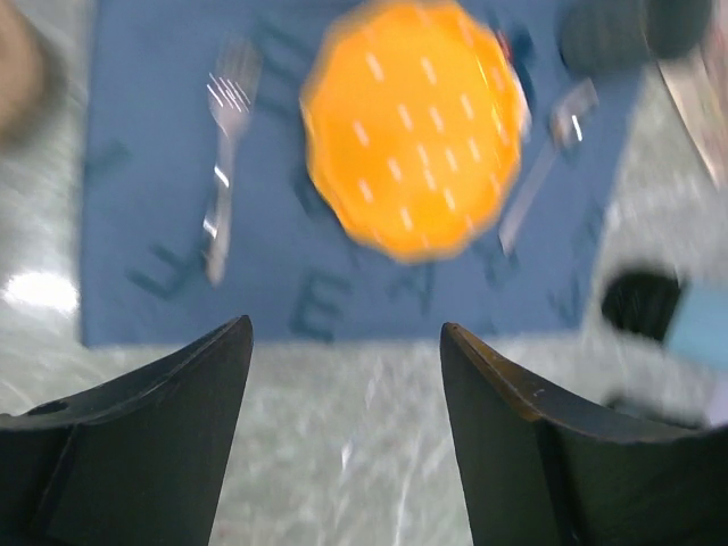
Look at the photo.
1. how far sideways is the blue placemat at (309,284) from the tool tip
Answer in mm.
39mm to the left
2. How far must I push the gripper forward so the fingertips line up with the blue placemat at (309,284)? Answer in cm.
14cm
